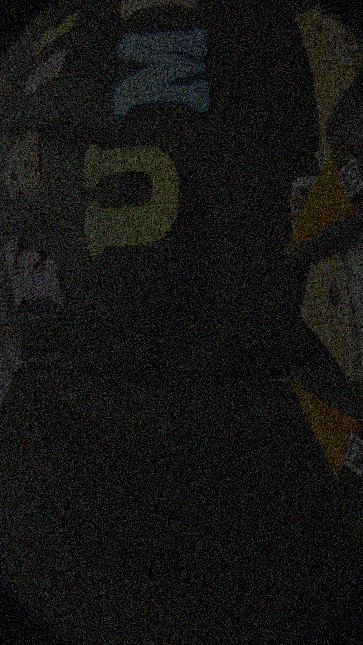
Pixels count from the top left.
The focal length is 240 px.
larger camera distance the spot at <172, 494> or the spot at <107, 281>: spot at <107, 281>
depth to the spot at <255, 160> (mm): 546
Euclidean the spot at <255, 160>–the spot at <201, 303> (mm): 495
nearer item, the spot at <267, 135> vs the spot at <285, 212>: spot at <267, 135>
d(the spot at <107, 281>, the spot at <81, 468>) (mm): 638
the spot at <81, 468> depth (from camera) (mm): 610
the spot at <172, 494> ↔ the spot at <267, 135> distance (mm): 1099
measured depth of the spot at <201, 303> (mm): 770
